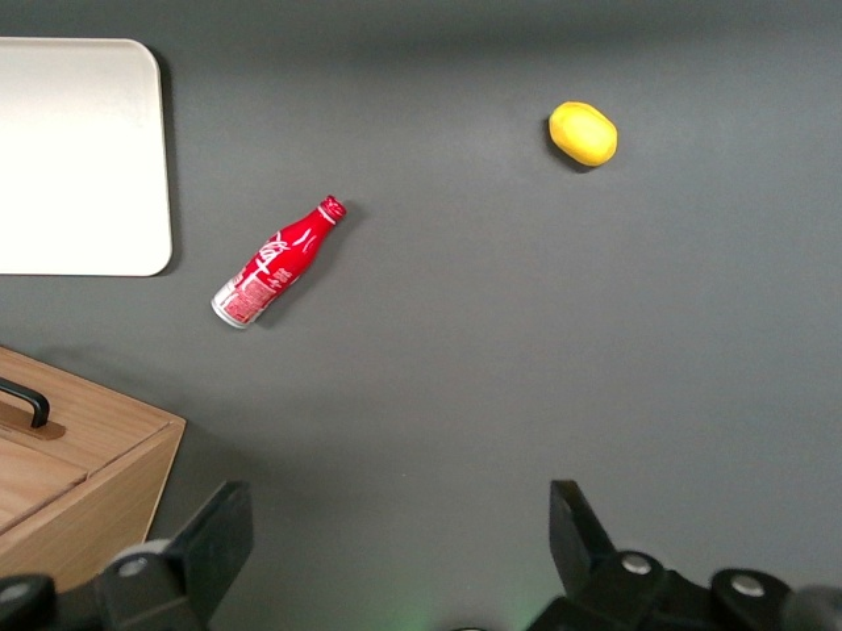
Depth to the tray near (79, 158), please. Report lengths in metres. The depth is 0.599 metres.
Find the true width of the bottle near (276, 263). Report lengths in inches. The bottle near (276, 263): about 2.0 inches.
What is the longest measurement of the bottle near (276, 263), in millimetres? Roughly 189 millimetres at its longest.
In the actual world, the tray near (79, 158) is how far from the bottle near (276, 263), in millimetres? I'd say 282 millimetres.
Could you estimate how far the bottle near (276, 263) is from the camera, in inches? I'd say 22.2 inches.
